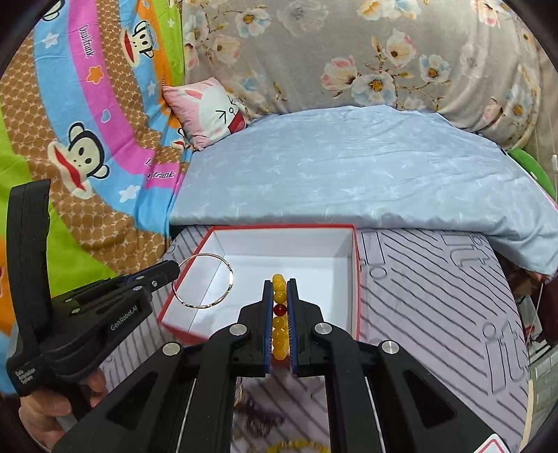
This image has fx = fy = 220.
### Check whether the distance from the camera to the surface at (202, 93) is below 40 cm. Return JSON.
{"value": false}

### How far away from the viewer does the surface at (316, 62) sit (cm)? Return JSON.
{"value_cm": 74.3}

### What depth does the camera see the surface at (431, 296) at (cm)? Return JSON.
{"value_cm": 23.8}

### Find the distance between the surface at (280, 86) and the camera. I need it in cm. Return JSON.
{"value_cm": 87.9}

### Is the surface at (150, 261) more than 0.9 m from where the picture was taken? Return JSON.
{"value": false}

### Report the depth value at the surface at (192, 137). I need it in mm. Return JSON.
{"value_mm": 801}

